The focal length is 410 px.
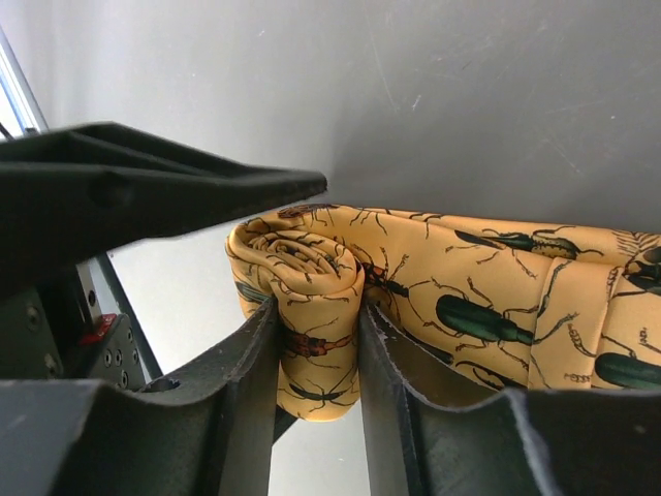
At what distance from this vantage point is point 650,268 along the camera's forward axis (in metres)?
0.081

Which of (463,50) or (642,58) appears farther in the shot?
(463,50)

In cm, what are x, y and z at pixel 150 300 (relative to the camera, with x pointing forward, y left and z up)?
(35.1, 15.7, -4.3)

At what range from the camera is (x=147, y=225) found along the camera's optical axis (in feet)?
0.310

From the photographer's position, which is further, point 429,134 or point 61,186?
point 429,134

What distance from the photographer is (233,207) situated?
0.114 metres

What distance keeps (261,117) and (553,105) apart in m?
0.118

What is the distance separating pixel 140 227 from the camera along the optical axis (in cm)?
9.3

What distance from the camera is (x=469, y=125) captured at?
110mm

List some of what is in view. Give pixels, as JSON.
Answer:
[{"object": "yellow tie", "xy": [475, 300]}]

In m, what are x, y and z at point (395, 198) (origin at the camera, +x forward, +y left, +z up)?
(0.135, -0.021, 0.017)

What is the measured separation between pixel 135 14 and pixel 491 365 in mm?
269

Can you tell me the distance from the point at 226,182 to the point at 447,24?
0.073 meters

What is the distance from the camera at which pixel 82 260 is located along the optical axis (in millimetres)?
82

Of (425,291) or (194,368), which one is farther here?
(425,291)

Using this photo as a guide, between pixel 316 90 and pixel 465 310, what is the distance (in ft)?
0.312

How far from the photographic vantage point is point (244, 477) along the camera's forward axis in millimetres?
75

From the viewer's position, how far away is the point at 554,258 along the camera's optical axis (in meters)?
0.092
